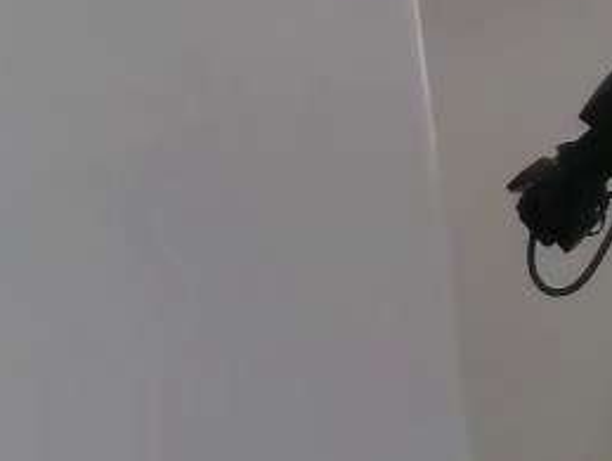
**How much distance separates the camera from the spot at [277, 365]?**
The spot at [277, 365] sits about 81.2 cm away.

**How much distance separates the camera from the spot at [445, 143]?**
The spot at [445, 143] sits about 197.9 cm away.

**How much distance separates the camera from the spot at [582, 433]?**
The spot at [582, 433] sits about 186.0 cm away.

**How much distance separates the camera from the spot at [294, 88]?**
The spot at [294, 88] sits about 85.3 cm away.

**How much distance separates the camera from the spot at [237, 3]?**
The spot at [237, 3] sits about 86.6 cm away.

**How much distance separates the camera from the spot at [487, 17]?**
The spot at [487, 17] sits about 202.8 cm away.

